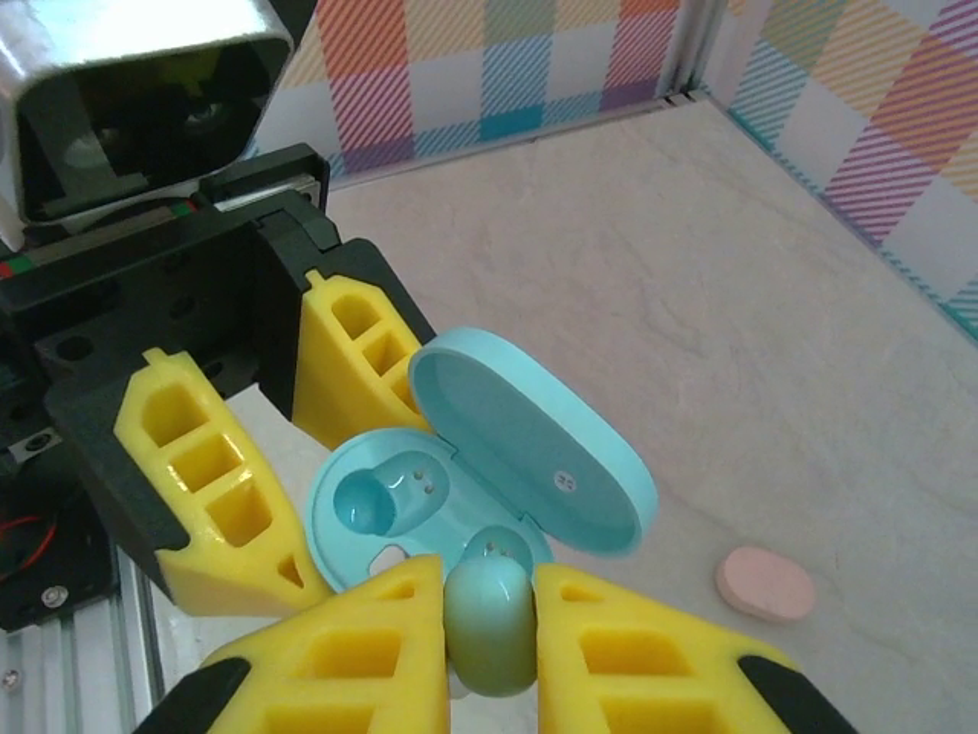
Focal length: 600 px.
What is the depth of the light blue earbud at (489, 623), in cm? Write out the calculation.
Actual size ≈ 1.9 cm
Opposite edges: (489, 555), (489, 696)
Size in pixels = 696 - 555 = 141 px
Distance from the camera = focal length * actual size / size in pixels = 600 * 1.9 / 141 = 8.1 cm
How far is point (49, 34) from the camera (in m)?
0.070
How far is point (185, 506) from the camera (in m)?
0.109
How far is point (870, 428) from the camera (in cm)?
49.0
